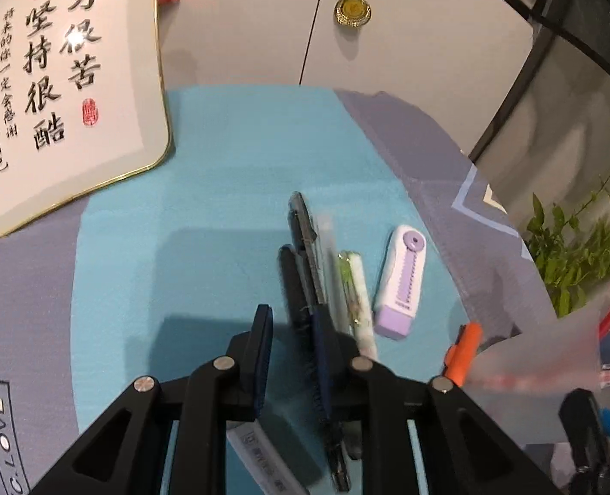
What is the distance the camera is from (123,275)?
12.4cm

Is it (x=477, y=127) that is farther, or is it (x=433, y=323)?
(x=477, y=127)

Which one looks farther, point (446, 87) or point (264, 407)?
point (446, 87)

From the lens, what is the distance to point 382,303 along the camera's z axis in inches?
5.41

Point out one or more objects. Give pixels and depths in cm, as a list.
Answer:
- black pen [295,285]: 13.8 cm

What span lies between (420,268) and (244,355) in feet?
0.391

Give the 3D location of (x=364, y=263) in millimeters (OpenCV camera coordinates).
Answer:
(37, 10, 162)

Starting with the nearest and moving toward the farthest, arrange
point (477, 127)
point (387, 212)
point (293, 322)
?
point (293, 322) → point (387, 212) → point (477, 127)

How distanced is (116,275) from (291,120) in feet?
0.669

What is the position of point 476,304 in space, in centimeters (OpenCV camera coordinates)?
(13.0, 4.2, 16.5)

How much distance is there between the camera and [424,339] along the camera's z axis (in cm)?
14.2

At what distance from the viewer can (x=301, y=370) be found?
120 mm

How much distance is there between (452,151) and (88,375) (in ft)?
1.325

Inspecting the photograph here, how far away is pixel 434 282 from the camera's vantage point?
166 mm

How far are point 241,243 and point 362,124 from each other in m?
0.199

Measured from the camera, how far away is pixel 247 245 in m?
0.152

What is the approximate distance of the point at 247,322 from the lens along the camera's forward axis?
0.128 meters

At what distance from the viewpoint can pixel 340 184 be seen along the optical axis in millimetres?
196
